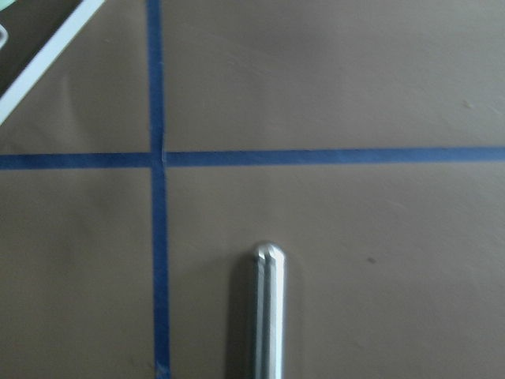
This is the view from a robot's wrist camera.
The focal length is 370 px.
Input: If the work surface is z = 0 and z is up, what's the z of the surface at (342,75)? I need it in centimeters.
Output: 0.0 cm
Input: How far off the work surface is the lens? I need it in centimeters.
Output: 21.9 cm
